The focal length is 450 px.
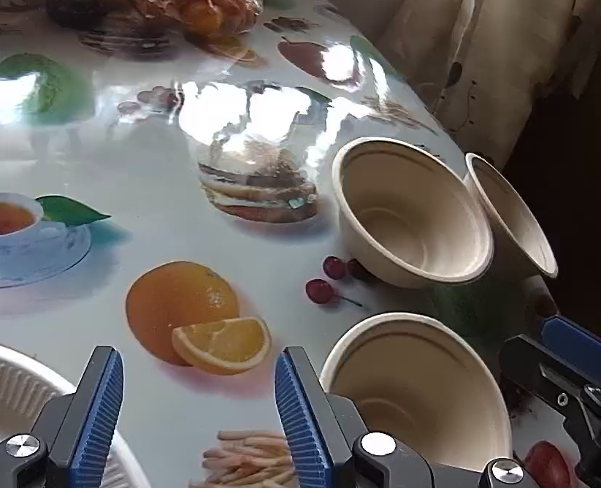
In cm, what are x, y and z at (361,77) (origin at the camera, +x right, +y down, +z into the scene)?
(7.9, -19.5, 51.1)

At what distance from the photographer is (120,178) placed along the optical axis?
0.273 m

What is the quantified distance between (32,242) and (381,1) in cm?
77.9

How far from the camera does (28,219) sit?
0.734 ft

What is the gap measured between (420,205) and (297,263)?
124mm

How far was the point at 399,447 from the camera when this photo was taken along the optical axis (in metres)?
0.082

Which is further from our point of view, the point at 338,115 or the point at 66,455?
the point at 338,115

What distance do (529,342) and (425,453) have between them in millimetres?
113

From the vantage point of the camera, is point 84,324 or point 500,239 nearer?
point 84,324

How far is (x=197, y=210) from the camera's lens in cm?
28.5

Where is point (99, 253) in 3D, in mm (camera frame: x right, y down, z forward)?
(-112, 5, 234)

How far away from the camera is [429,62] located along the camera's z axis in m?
0.787

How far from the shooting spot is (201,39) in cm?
43.1

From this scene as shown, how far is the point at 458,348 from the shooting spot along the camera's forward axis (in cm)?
25.2

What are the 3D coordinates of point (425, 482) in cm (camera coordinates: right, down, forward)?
(2.5, 4.2, 7.1)

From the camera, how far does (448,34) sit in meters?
0.737

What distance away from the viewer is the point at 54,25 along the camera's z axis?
1.153ft

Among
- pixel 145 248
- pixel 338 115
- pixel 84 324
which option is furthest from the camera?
pixel 338 115

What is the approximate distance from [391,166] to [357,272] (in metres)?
0.092

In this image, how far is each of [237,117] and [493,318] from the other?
273 mm

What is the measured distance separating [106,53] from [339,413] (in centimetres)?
37.7

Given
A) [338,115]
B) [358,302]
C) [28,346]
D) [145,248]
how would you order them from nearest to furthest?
[28,346]
[145,248]
[358,302]
[338,115]

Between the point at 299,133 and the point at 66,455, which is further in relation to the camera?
the point at 299,133
